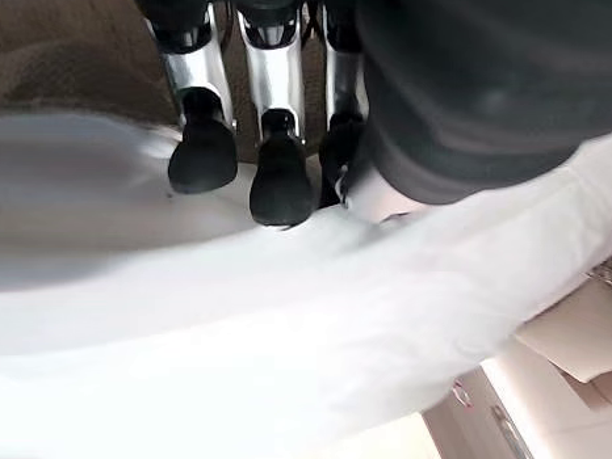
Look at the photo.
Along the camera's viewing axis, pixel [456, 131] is 0.07 m out.
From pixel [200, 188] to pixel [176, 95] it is 0.03 m.
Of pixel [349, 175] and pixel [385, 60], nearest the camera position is pixel [385, 60].
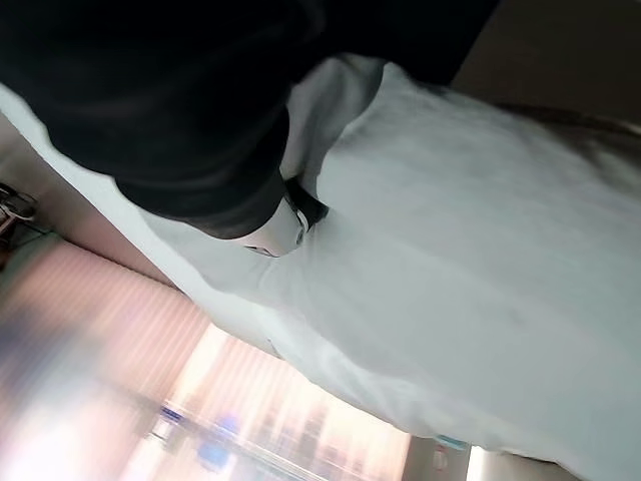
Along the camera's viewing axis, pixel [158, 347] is 2.01 m out.
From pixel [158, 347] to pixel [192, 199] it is 2.21 m.
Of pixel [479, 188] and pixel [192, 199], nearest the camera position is pixel [192, 199].
